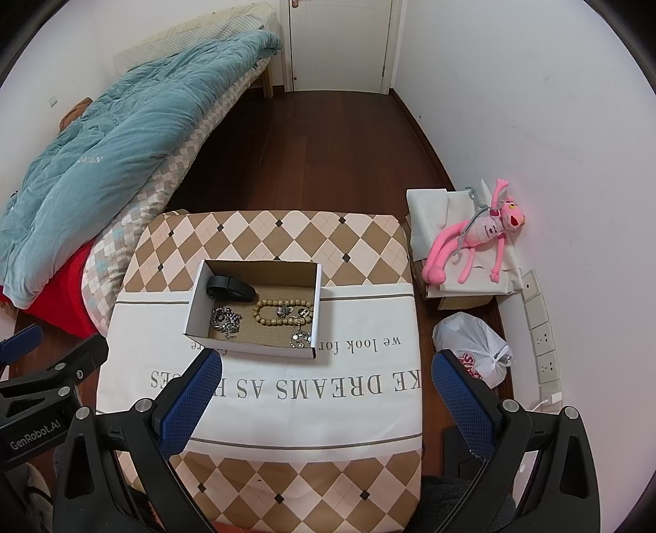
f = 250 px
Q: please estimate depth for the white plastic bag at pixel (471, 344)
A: Around 25.7 inches.
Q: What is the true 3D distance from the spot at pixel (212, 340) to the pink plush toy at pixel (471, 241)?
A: Around 31.4 inches.
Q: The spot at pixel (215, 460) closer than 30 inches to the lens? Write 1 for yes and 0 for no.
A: 1
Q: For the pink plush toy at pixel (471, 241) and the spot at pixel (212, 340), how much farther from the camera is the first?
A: Around 17.3 inches.
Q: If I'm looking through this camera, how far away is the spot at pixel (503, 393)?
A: Around 26.4 inches.
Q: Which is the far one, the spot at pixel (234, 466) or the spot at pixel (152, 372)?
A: The spot at pixel (152, 372).
